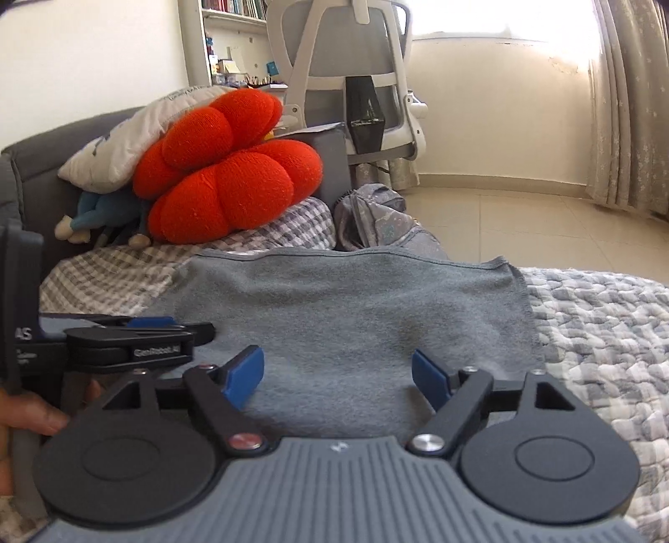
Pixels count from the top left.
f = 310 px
Seen from the camera, the point at (277, 363) lies at a depth of 19.8 centimetres.
Given the point at (474, 361) and the point at (318, 123), the farther one from the lens is the point at (318, 123).
The camera is separated from the point at (397, 178) by 186.7 centimetres.
From the viewpoint of this photo, the point at (86, 158) is 49.9 centimetres away.
The distance between the lens and the point at (269, 376) is 18.2 centimetres.
In camera coordinates, the point at (233, 86) has a depth of 117.9 centimetres.
